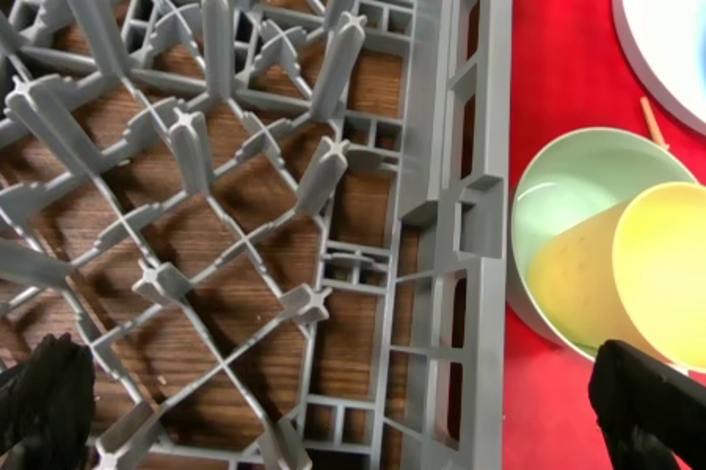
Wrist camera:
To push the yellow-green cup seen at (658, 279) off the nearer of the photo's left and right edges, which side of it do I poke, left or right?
Left.
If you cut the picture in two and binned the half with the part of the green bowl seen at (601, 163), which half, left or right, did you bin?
Right.
